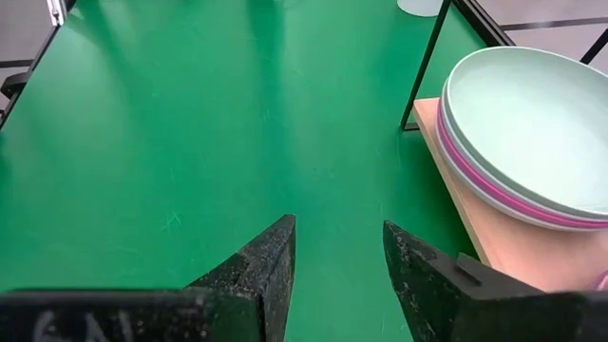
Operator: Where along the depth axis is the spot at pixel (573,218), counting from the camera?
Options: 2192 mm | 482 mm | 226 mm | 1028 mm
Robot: 226 mm
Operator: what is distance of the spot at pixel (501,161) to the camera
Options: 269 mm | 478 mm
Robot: 269 mm
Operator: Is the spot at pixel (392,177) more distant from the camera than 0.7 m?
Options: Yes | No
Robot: No
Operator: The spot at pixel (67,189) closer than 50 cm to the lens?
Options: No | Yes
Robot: Yes
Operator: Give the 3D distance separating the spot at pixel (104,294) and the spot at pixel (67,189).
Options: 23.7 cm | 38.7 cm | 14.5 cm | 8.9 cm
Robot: 38.7 cm
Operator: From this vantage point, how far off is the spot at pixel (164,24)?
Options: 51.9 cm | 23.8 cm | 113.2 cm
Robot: 51.9 cm
